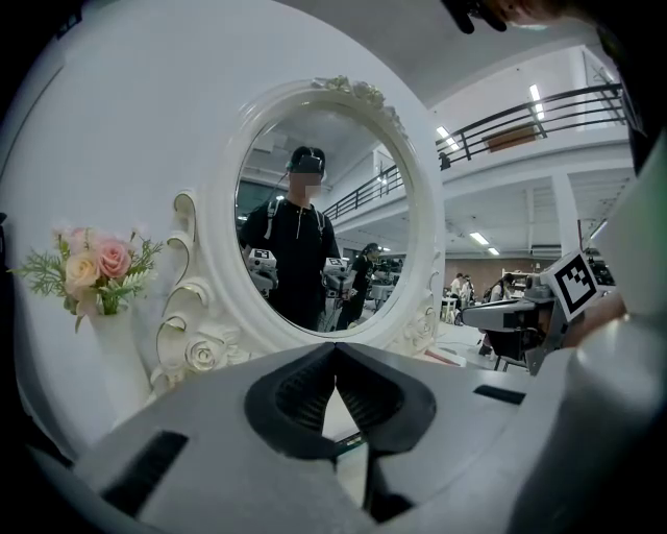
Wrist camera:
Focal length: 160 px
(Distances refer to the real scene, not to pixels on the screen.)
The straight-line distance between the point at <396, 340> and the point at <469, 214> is 403.6 centimeters.
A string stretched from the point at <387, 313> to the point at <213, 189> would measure 43.5 centimeters.
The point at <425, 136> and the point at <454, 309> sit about 588.6 centimeters from each other.
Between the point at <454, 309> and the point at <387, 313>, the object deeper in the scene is the point at <454, 309>.
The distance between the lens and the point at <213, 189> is 18.1 centimeters.
